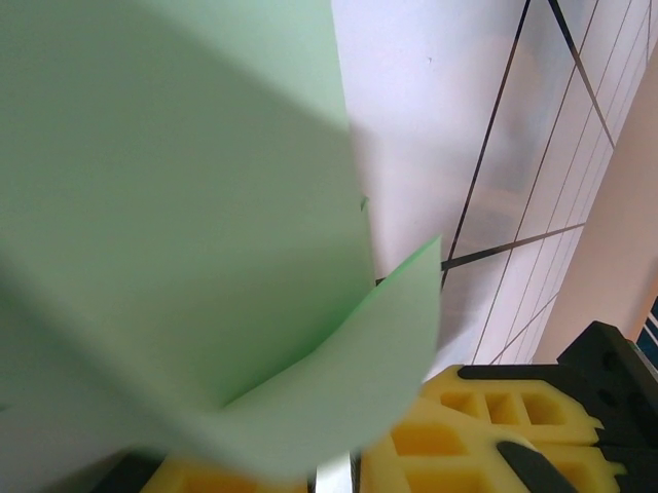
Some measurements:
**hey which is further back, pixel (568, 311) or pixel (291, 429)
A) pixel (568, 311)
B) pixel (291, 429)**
A

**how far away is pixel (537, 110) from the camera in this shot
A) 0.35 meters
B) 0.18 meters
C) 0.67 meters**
B

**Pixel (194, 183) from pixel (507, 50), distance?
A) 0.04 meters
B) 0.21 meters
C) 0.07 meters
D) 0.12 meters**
D

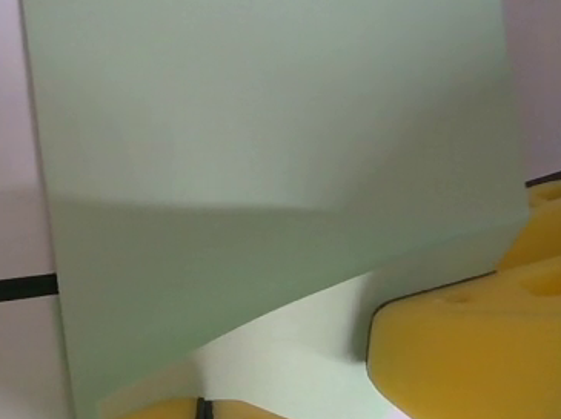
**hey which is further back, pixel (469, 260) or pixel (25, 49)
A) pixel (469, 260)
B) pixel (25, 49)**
A

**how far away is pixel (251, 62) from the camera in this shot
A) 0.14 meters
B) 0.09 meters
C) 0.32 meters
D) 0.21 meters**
A

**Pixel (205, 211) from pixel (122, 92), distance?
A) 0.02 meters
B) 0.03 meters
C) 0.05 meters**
B

